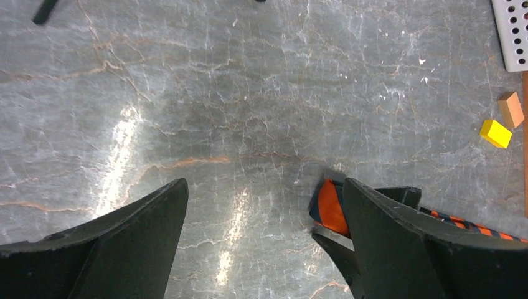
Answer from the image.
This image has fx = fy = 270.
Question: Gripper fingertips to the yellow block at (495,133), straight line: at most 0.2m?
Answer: No.

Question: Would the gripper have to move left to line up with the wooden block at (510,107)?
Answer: No.

